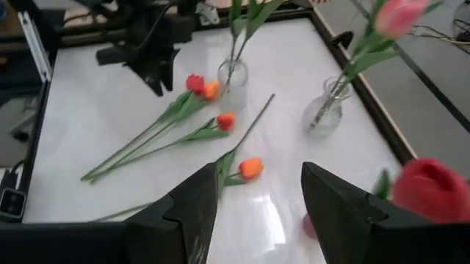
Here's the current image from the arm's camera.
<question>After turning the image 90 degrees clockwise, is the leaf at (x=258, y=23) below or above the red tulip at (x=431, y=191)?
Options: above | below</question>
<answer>above</answer>
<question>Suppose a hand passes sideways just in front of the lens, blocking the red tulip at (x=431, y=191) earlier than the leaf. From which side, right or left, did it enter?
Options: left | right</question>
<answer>right</answer>
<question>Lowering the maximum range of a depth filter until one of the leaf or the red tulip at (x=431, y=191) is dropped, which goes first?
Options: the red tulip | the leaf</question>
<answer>the leaf</answer>
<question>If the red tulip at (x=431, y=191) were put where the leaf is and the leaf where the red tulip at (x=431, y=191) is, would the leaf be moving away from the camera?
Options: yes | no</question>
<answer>no</answer>
